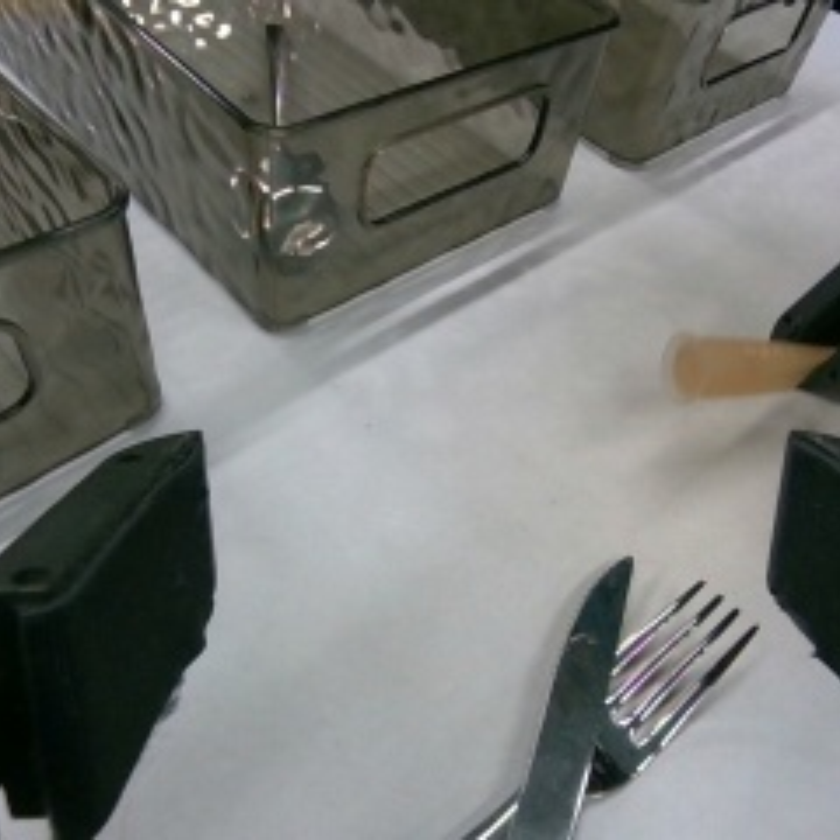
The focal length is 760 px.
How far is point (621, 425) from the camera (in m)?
0.251
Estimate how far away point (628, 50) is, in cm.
31.8
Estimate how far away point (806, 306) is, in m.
0.238
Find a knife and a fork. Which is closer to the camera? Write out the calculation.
Knife: at (551, 799), depth ≈ 17.1 cm
Fork: at (652, 701), depth ≈ 19.3 cm
Compare the depths: 17.1 < 19.3
Closer to the camera: knife
